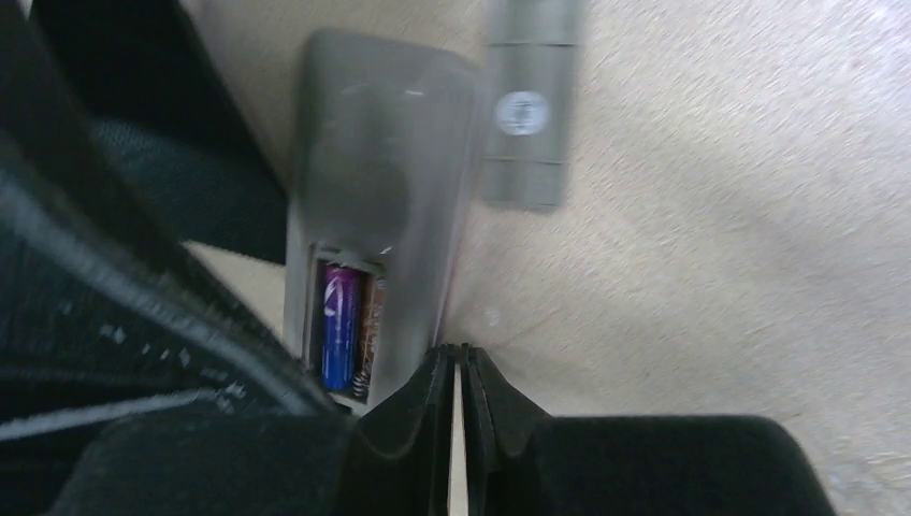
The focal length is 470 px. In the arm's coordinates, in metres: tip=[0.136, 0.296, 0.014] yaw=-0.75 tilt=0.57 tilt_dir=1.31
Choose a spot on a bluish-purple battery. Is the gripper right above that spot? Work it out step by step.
Bluish-purple battery: at (343, 278)
Spot straight below the gripper: (462, 339)
Gap right in the picture ≈ -0.031 m
Gap up in the picture ≈ 0.024 m
Picture right, in the arm's axes = (cos(yaw), sin(yaw)) = (cos(-0.75), sin(-0.75)) = (0.732, -0.682)
Picture up, in the arm's axes = (-sin(yaw), cos(yaw)) = (0.682, 0.732)
Move = gap right · picture right + gap up · picture up = -0.031 · (0.732, -0.682) + 0.024 · (0.682, 0.732) = (-0.006, 0.039) m
New position = tip + move = (0.136, 0.296) + (-0.006, 0.039) = (0.130, 0.335) m
Length of the move = √((-0.006)² + 0.039²) = 0.039 m
Lined up (within 0.02 m)? 0.039 ≥ 0.02, so no
